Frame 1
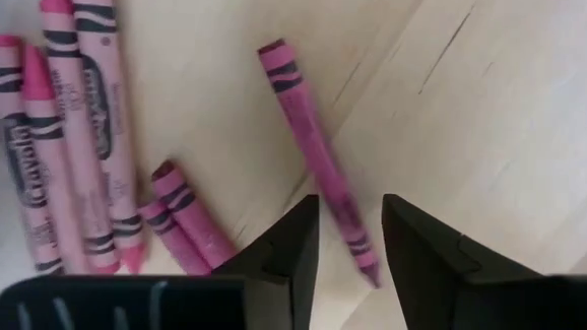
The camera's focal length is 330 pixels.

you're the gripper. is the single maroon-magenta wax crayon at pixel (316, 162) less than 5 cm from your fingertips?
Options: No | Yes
Yes
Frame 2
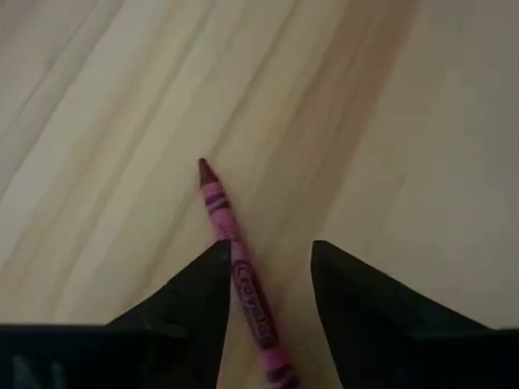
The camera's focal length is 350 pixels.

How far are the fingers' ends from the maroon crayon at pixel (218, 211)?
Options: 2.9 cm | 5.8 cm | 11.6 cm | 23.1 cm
2.9 cm
